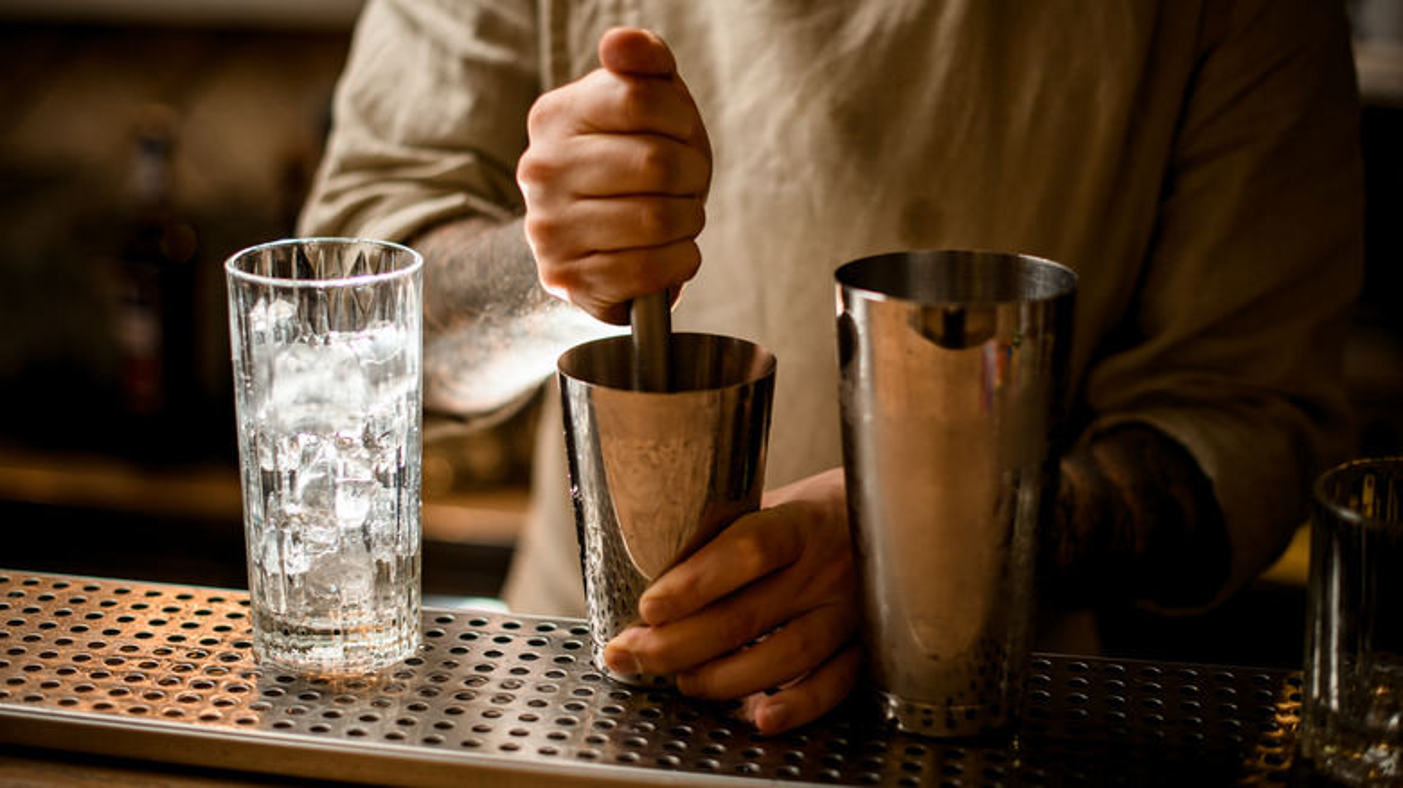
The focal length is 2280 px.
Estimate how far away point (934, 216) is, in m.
1.252
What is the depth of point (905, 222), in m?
1.251
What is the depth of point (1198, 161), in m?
1.252
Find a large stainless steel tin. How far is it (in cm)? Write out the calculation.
Pixel: (952, 472)
Opposite edges: (945, 734), (956, 252)
Span in pixels = sqrt((956 - 945)**2 + (734 - 252)**2) = 482 px
Real span ~ 17.1 cm
Distance = focal length * real span / span in pixels = 2280 * 17.1 / 482 = 80.9 cm
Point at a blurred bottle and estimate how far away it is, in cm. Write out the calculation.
Pixel: (157, 301)
Opposite edges: (153, 107), (157, 456)
Span in pixels = sqrt((157 - 153)**2 + (456 - 107)**2) = 349 px
Real span ~ 28.9 cm
Distance = focal length * real span / span in pixels = 2280 * 28.9 / 349 = 188.8 cm
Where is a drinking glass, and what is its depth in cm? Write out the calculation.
Pixel: (330, 447)
Opposite edges: (319, 238), (337, 670)
Span in pixels = sqrt((337 - 319)**2 + (670 - 238)**2) = 432 px
Real span ~ 16.4 cm
Distance = focal length * real span / span in pixels = 2280 * 16.4 / 432 = 86.6 cm
